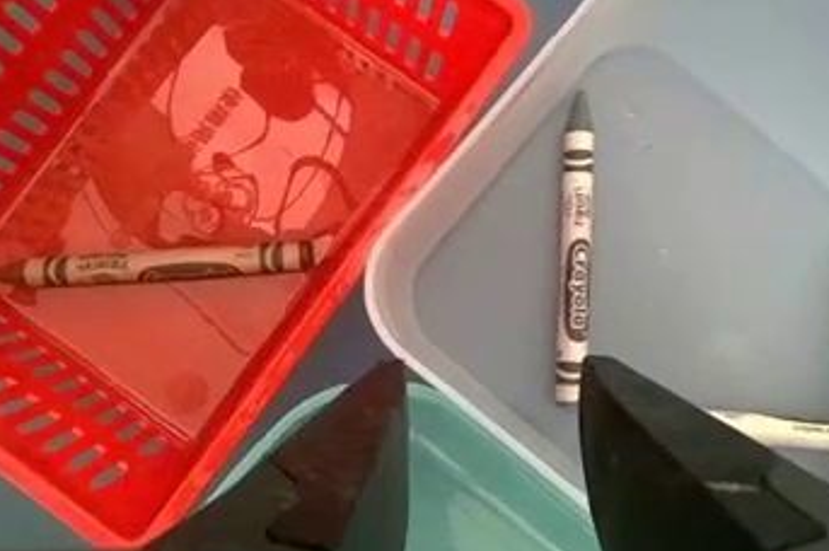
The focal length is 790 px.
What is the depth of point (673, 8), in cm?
21.2
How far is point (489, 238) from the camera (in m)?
0.226
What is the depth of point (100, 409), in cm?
20.7
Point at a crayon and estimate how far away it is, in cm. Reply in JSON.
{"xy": [574, 288], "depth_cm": 21.8}
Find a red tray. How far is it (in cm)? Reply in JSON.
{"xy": [204, 64], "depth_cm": 23.0}
